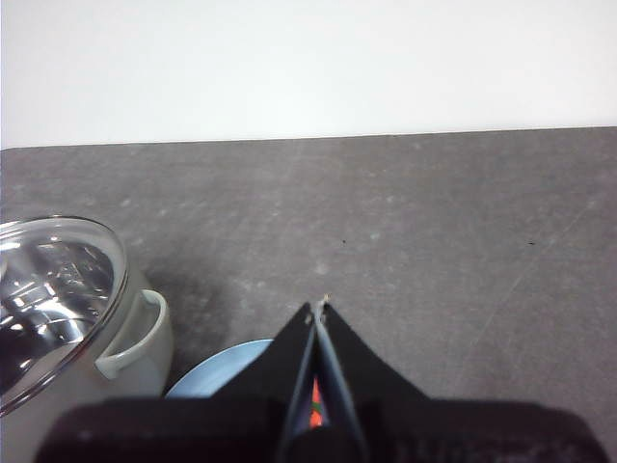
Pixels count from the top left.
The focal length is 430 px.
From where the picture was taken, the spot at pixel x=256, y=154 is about 78.5 centimetres away.
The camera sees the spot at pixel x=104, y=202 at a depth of 72.0 centimetres.
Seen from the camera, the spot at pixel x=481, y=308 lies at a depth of 46.4 centimetres.
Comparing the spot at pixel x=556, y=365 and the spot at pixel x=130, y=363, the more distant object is the spot at pixel x=556, y=365.
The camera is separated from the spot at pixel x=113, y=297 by 34.6 centimetres.
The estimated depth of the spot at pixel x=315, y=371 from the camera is 11.2 centimetres.
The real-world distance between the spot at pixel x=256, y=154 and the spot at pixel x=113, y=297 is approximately 48.1 centimetres.
